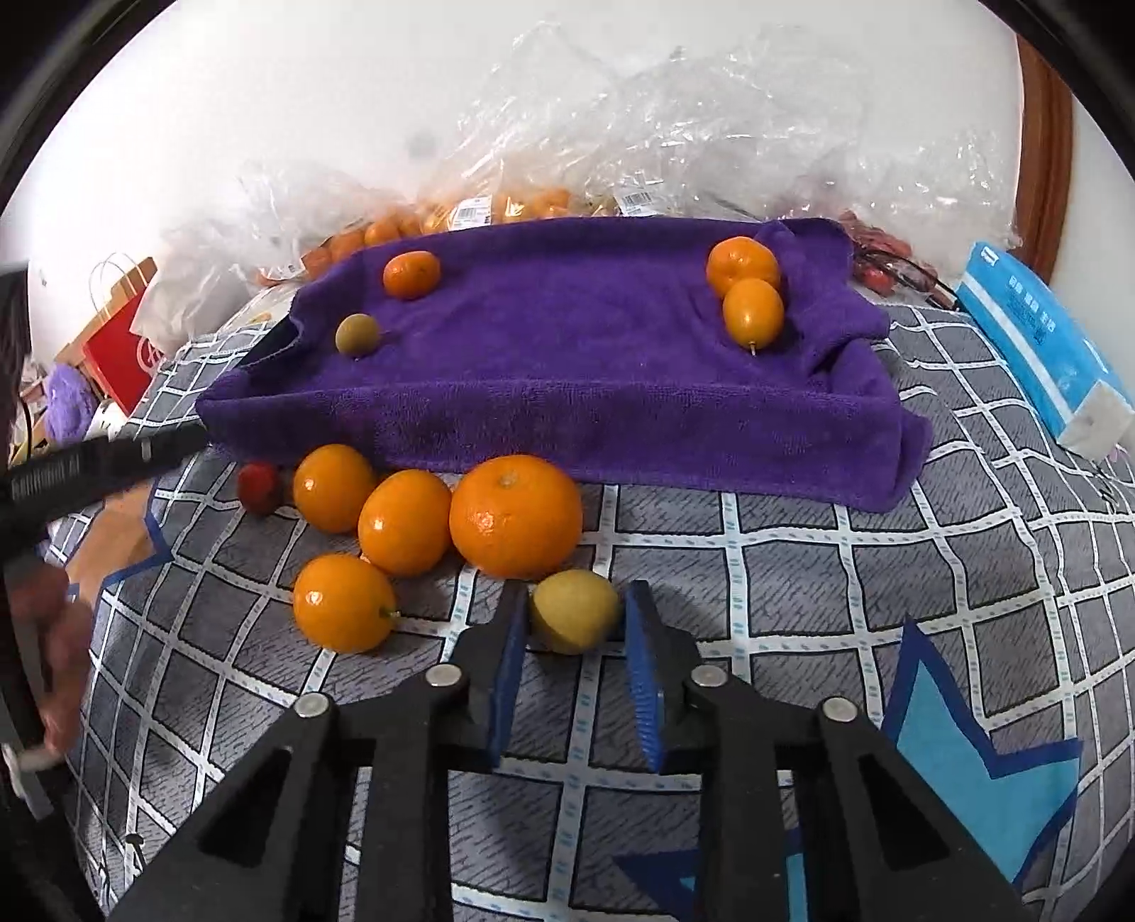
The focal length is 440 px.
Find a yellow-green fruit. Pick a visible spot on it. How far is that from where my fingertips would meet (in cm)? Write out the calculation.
Where the fingertips would meet: pixel (579, 604), depth ~ 12.9 cm
Yellow-green fruit: pixel (573, 603), depth ~ 10.9 cm
Ahead = object depth - fingertip depth = 10.9 - 12.9 = -2.0 cm
Right of the fingertips ~ -0.2 cm
Down from the fingertips ~ -0.6 cm
Distance = sqrt(ahead**2 + right**2 + down**2) = sqrt((-2.0)**2 + (-0.2)**2 + (-0.6)**2) = 2.1 cm
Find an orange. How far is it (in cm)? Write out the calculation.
Position in the image: (518, 510)
Edges: (450, 514), (582, 518)
Size in the image = sqrt((582 - 450)**2 + (518 - 514)**2) = 132 px
Physical size ~ 3.9 cm
Distance from the camera = focal length * physical size / size in the image = 440 * 3.9 / 132 = 13.0 cm
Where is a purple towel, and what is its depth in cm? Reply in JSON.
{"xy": [577, 344], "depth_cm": 21.0}
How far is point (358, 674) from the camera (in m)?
0.11
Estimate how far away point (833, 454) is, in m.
0.13
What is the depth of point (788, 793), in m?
0.08
